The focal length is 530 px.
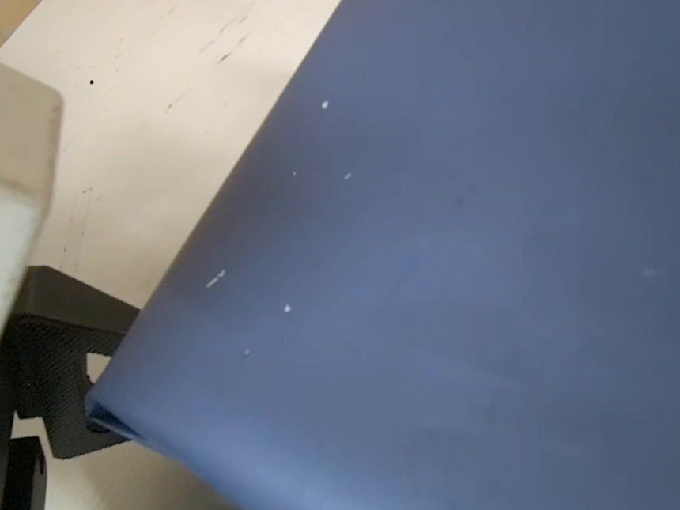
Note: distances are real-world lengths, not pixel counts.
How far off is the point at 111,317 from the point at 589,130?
0.13 meters

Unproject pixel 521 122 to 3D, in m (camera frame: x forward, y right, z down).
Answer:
(0.102, 0.033, -0.022)

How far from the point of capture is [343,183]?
111 millimetres

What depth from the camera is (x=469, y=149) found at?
0.10 metres

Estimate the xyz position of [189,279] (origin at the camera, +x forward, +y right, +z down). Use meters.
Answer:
(0.114, -0.033, 0.005)

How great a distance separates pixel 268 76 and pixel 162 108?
0.247 feet

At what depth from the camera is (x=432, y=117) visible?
112 millimetres

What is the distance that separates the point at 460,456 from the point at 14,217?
2.63 inches

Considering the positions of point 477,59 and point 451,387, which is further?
point 477,59

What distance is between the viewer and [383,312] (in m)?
0.09

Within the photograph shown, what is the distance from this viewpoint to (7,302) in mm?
73

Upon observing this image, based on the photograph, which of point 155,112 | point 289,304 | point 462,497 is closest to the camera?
point 462,497

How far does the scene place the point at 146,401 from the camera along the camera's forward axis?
0.340ft

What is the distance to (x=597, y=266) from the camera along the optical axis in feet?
0.27

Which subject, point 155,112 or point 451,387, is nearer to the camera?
point 451,387

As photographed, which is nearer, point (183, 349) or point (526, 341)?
point (526, 341)

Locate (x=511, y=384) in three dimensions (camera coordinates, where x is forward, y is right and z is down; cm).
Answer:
(7.6, 2.4, 1.8)

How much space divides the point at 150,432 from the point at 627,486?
83 mm

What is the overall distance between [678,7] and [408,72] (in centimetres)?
5.0

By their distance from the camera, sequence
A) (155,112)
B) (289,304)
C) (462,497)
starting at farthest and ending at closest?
(155,112), (289,304), (462,497)

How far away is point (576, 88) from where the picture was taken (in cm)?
10.1

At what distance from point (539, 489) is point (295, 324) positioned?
0.05m

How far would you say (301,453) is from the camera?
0.08 meters
